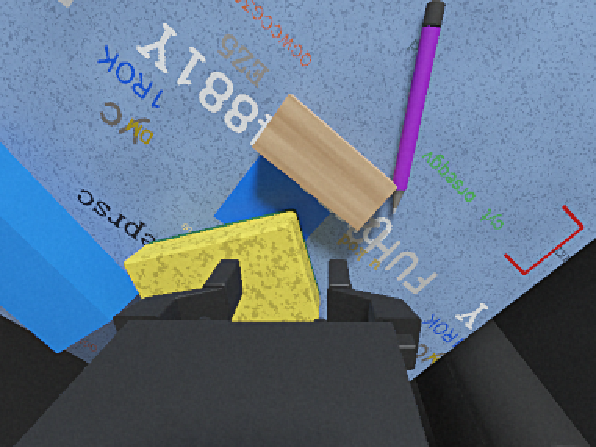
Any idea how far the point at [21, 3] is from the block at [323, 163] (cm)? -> 18.9
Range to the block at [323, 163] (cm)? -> 19.6
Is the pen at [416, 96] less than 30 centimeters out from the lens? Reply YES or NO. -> YES
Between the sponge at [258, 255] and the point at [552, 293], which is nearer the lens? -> sponge at [258, 255]
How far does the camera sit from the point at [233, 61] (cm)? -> 20.5
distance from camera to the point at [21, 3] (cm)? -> 20.6
